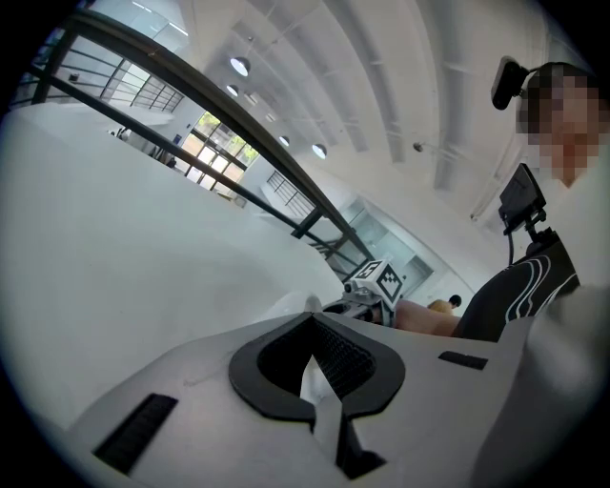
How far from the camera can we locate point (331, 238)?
434.3cm

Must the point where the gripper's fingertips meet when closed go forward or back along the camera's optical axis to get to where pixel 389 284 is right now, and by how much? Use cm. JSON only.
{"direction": "forward", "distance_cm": 12.2}

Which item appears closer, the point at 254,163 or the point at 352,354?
the point at 352,354

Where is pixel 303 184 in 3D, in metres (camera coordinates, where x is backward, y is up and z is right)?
(-0.686, 0.293, -0.026)

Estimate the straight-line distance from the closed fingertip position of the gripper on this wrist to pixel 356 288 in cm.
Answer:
18.5

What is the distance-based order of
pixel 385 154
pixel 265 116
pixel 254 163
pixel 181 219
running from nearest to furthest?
pixel 181 219 → pixel 385 154 → pixel 265 116 → pixel 254 163

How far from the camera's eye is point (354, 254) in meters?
5.16

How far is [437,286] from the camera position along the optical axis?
3.66 metres

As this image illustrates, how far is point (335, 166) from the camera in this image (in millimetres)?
5356

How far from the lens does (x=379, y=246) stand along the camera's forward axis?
5.54m

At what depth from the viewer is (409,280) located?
4805mm

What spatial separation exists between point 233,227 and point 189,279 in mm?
235

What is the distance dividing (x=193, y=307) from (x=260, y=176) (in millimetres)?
7483

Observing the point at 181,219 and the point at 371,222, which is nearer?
the point at 181,219

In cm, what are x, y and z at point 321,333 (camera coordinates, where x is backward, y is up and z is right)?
(-9.5, -6.6, 0.9)

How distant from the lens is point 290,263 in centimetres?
49.9

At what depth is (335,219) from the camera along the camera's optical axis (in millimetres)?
1009

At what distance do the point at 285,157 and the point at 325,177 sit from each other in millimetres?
5755

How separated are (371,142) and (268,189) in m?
4.92

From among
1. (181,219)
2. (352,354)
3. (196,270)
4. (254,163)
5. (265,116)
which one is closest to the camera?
(352,354)

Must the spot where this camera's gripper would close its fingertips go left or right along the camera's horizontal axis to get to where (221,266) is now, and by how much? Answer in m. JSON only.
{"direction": "left", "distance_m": 0.171}

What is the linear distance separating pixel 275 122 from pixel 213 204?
741.1cm

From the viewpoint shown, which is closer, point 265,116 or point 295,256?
point 295,256

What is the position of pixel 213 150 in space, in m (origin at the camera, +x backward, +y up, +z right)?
(-5.358, 4.380, -4.454)

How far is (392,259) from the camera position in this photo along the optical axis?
17.076 ft

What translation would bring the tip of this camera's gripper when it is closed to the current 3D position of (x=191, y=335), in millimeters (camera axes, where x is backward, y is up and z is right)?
(-12, -52, -143)

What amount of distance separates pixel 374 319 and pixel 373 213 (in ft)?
20.19
